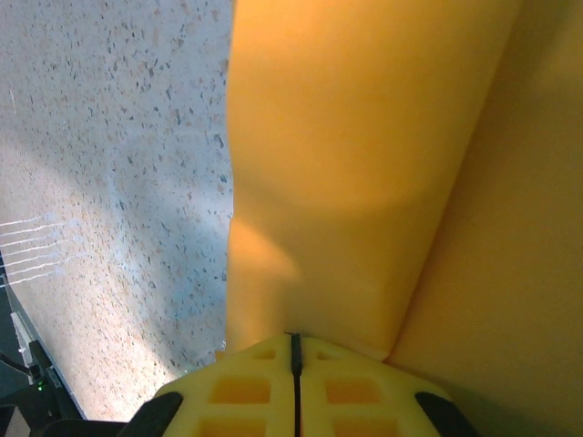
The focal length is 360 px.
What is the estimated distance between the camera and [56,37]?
172 mm

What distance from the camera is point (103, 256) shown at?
0.197m

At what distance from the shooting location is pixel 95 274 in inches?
8.51

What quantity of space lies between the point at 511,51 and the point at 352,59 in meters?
0.024

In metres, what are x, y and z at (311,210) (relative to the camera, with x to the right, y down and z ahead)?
(0.004, -0.002, 0.077)

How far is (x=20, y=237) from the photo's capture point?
1.285 ft

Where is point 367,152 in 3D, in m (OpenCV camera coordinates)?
(0.013, -0.013, 0.064)

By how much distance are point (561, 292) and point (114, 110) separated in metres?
0.156

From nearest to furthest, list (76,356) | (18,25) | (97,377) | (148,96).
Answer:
(148,96)
(18,25)
(97,377)
(76,356)

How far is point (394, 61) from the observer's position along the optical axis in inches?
2.20

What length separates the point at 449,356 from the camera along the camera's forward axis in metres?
0.065

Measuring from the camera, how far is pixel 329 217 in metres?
0.074

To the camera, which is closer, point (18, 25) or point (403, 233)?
point (403, 233)

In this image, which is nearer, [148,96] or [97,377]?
[148,96]

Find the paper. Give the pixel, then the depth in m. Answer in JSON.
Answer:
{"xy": [346, 182], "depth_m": 0.069}

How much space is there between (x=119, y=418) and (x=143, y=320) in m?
0.132

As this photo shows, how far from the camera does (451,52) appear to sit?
5.2cm

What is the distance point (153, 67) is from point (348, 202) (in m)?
0.086
